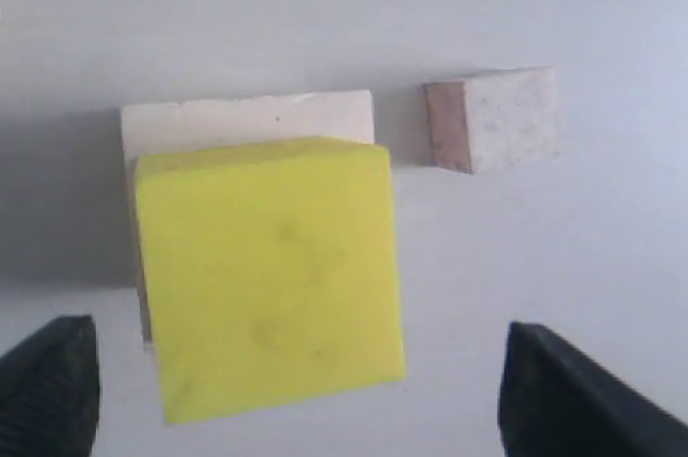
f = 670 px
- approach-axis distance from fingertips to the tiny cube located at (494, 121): 6.5 in.
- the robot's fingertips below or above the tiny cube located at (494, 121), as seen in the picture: Below.
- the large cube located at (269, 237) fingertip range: 1.6 in.
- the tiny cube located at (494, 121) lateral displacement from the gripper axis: Right 3.0 in.
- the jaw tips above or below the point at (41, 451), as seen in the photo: Above.
